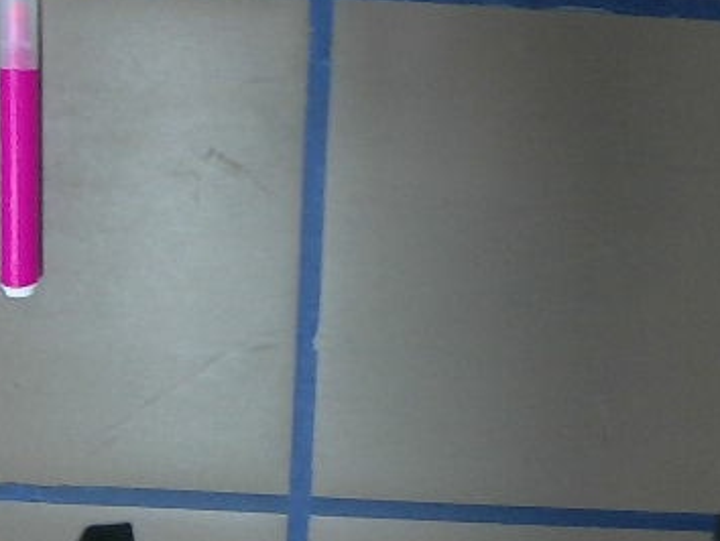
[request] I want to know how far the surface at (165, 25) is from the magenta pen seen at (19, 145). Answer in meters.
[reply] Looks like 0.080 m.
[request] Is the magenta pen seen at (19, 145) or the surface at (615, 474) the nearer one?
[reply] That would be the magenta pen seen at (19, 145).
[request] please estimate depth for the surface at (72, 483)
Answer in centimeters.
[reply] 44.7 cm or so.
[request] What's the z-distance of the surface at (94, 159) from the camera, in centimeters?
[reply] It's about 39.8 cm away.
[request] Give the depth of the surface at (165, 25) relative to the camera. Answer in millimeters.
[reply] I'd say 381 mm.
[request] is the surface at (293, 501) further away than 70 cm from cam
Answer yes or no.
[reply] No
